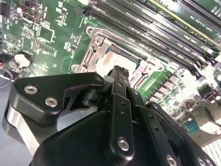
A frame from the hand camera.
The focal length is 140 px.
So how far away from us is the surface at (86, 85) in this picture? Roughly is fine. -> 10 centimeters
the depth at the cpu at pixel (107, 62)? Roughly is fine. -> 17 centimeters
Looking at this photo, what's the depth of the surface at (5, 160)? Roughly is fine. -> 14 centimeters
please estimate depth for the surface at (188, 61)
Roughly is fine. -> 16 centimeters
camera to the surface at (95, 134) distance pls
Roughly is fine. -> 7 centimeters
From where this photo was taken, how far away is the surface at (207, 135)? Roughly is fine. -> 20 centimeters
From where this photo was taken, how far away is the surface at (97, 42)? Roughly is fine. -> 16 centimeters
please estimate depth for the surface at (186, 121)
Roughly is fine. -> 23 centimeters
